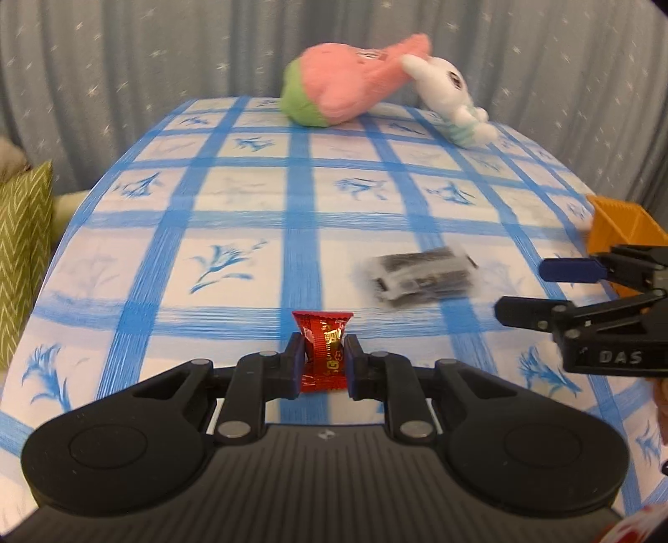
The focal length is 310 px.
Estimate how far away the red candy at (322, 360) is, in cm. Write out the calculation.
Real size ≈ 4.3 cm
Endpoints: (322, 311), (322, 391)
Size in pixels = 391 - 311 = 80 px
Distance from the camera = focal length × real size / size in pixels = 310 × 4.3 / 80 = 16.7 cm
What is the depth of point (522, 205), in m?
0.34
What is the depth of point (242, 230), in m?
0.26
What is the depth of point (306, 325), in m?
0.16
